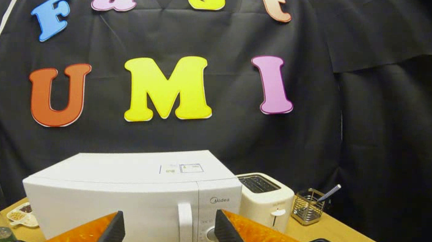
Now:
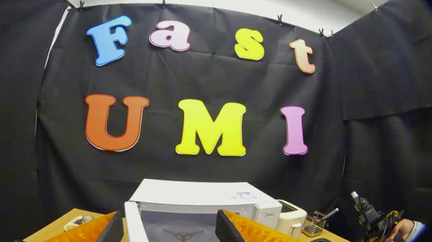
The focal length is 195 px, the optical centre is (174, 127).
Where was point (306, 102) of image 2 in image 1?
[284, 52]
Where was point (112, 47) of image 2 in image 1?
[54, 21]
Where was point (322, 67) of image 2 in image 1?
[299, 18]
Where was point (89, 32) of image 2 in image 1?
[33, 12]
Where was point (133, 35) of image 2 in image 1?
[76, 6]
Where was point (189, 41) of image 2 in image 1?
[134, 0]
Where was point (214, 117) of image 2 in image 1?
[168, 75]
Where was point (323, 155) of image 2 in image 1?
[314, 114]
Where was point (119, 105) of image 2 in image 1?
[61, 76]
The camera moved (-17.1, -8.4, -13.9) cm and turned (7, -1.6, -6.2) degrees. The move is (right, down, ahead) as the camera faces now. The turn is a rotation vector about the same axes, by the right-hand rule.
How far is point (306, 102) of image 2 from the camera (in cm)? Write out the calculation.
Same point in image 1: (284, 52)
Lens distortion: too large to triangulate
Estimated depth ≈ 88.7 cm
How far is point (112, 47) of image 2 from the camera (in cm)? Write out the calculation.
Same point in image 1: (54, 21)
Lens distortion: too large to triangulate
Estimated depth ≈ 89.2 cm
